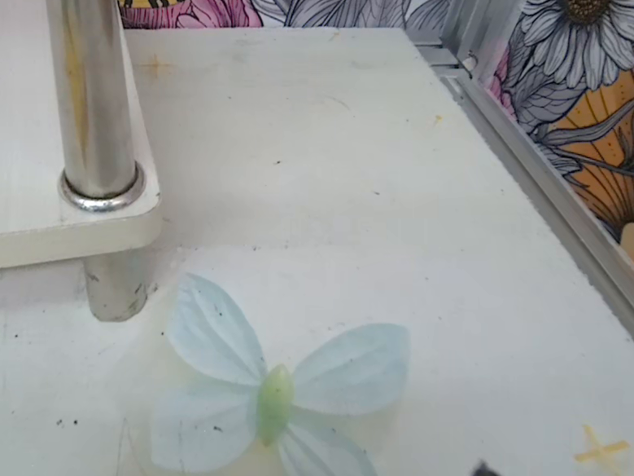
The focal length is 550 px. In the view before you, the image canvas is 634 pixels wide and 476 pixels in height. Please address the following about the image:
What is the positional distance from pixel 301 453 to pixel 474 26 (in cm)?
38.4

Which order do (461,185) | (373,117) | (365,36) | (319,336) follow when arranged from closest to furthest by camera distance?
(319,336) < (461,185) < (373,117) < (365,36)

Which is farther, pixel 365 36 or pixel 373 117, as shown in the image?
pixel 365 36

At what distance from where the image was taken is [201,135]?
1.057 ft

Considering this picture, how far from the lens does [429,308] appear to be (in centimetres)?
28.1

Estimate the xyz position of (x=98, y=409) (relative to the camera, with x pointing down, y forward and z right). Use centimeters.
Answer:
(6.2, 20.5, -8.6)

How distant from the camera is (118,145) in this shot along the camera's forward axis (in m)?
0.17

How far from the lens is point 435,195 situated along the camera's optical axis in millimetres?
335

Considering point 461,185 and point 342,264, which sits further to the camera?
point 461,185

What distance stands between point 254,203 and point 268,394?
0.337 ft

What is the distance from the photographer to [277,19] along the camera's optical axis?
1.505 feet

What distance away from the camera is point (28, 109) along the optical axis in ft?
0.68

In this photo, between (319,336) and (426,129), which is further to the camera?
(426,129)

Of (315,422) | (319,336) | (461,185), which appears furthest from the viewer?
(461,185)

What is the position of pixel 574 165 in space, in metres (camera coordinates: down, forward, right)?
(-0.052, 0.446, 0.178)

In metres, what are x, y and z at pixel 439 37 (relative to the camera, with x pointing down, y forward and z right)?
(-0.166, 0.506, 0.102)

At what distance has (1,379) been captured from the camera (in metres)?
0.20

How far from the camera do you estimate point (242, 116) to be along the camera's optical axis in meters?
0.34

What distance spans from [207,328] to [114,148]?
3.81 inches

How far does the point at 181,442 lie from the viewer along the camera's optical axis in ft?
0.68

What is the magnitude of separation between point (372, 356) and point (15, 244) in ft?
0.51

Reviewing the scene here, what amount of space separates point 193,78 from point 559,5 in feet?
0.90

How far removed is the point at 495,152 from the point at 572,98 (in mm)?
104
